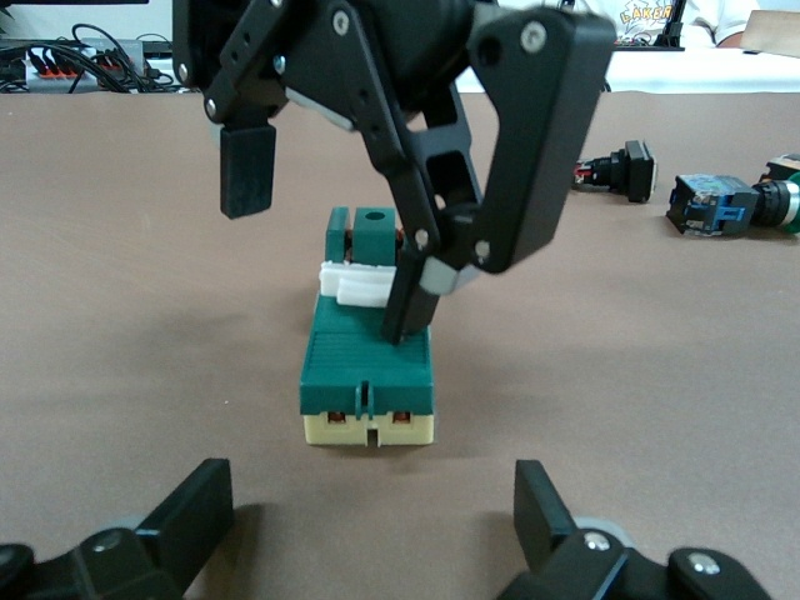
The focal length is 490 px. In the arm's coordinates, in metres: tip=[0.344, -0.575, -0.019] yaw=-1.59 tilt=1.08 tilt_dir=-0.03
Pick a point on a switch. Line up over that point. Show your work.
Switch: at (370, 370)
Where the gripper would land: (373, 488)
Gap right in the image ~ 0.000 m
Gap up in the image ~ 0.016 m
Image right, in the arm's axes = (cos(yaw), sin(yaw)) = (cos(-1.59), sin(-1.59)) = (-0.019, -1.000)
Image up, in the arm's axes = (-sin(yaw), cos(yaw)) = (1.000, -0.019)
Move = gap right * image right + gap up * image up = 0.000 * (-0.019, -1.000) + 0.016 * (1.000, -0.019) = (0.016, 0.000) m
Goal = tip + move = (0.344, -0.575) + (0.016, 0.000) = (0.360, -0.575) m
Length of the move = sqrt(0.016**2 + 0.000**2) = 0.016 m
Lined up before moving (within 0.02 m)? 0.016 < 0.02, so yes
